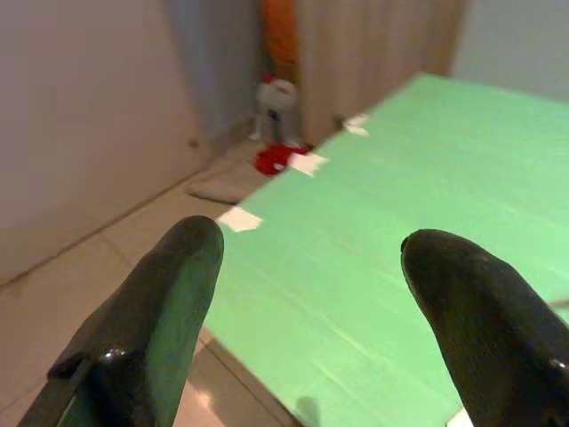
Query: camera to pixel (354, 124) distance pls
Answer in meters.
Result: It's roughly 0.572m from the lens.
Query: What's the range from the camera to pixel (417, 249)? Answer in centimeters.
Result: 9.6cm or so.
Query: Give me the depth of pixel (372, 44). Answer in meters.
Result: Pixel (372, 44) sits about 0.855m away.
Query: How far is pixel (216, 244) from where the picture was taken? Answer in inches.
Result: Depth: 3.9in.
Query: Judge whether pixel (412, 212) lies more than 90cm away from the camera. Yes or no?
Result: no
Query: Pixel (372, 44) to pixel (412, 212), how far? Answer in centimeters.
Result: Best guess: 59.8cm.
